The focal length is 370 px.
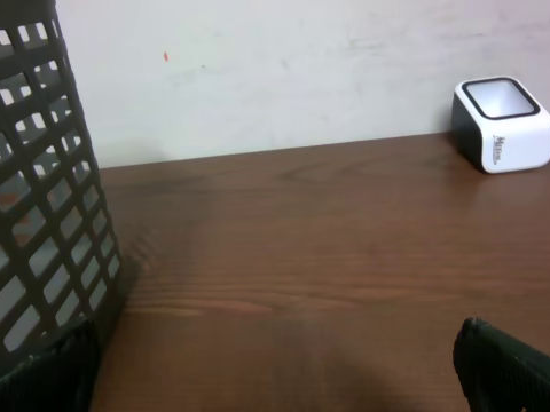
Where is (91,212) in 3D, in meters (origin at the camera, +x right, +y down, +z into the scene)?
(-0.141, 0.005, 0.284)

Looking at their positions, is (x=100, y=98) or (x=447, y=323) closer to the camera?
(x=447, y=323)

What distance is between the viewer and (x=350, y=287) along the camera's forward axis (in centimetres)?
33.3

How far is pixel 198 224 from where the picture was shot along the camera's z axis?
1.482 feet

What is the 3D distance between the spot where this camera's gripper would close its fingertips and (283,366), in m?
0.198

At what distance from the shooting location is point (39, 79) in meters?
0.227

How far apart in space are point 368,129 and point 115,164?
0.426 metres

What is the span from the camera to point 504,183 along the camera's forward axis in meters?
0.442

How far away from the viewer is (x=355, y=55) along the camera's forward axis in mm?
532

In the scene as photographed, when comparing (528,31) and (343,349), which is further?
(528,31)

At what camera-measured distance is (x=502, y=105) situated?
0.466 metres

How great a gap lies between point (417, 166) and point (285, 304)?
0.293m

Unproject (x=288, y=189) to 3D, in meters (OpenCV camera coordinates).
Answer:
(0.017, -0.022, 0.498)

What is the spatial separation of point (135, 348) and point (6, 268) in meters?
0.140

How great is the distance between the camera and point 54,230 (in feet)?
0.785

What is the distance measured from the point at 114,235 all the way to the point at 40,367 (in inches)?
10.28

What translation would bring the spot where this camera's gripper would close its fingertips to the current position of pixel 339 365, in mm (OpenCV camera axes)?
(48, 82, 173)

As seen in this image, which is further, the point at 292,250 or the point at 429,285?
the point at 292,250

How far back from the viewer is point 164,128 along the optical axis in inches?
23.54

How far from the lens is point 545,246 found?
343mm

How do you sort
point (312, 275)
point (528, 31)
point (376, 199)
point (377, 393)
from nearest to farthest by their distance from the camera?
point (377, 393), point (312, 275), point (376, 199), point (528, 31)

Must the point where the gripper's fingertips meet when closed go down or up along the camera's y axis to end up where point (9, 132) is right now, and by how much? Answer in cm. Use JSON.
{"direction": "up", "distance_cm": 7.4}

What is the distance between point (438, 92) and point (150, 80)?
43.3 cm

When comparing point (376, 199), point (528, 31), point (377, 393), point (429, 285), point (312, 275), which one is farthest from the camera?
point (528, 31)

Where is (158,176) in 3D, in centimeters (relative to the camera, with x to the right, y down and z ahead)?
(-18.2, -4.6, 58.3)

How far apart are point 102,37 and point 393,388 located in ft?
1.855

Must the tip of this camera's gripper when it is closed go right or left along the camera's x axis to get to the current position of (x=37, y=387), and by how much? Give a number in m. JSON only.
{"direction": "left", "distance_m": 0.047}
